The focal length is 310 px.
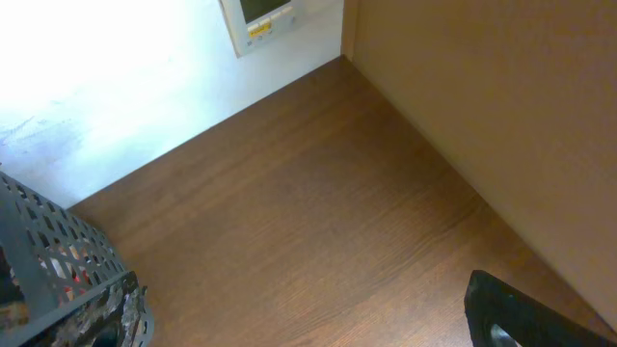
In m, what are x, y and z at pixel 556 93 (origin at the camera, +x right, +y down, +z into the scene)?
(0.284, -0.090, 0.350)

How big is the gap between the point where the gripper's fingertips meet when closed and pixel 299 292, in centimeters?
42.6

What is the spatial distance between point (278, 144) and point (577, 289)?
54.2cm

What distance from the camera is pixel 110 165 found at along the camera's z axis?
1.789 ft

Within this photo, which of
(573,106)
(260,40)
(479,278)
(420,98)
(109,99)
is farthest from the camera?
(420,98)

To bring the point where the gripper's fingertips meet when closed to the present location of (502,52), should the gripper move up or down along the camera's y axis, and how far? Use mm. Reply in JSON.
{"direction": "up", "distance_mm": 182}

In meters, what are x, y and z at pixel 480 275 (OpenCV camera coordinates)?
(0.049, 0.029, 0.087)

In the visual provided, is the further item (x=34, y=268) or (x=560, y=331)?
(x=34, y=268)

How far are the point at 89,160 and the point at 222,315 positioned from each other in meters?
0.331

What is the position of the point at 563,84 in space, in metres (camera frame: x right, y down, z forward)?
(0.282, -0.097, 0.339)

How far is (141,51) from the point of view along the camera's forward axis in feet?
1.372

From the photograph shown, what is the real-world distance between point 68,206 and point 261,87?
0.417 metres

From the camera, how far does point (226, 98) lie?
0.584 m

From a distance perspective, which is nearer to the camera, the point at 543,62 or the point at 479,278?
the point at 479,278

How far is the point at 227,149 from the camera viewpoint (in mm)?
602

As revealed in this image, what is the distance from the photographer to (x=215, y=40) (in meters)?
0.472

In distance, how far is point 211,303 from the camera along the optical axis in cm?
48.9

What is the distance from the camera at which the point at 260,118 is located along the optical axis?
0.629 metres

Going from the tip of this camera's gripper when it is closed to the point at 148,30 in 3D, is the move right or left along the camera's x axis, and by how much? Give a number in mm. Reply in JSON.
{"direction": "left", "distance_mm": 203}

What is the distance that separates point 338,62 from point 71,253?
1.900 feet

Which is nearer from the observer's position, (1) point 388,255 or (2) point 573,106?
(2) point 573,106

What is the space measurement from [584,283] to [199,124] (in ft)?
2.244

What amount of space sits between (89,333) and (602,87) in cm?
43.8

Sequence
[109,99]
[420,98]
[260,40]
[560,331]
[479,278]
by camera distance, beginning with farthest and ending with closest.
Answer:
1. [420,98]
2. [260,40]
3. [109,99]
4. [479,278]
5. [560,331]

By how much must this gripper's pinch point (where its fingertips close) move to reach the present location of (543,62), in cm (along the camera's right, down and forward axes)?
(26.5, -15.8, 25.0)

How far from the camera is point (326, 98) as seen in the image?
2.111 feet

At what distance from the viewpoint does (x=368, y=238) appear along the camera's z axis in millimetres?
524
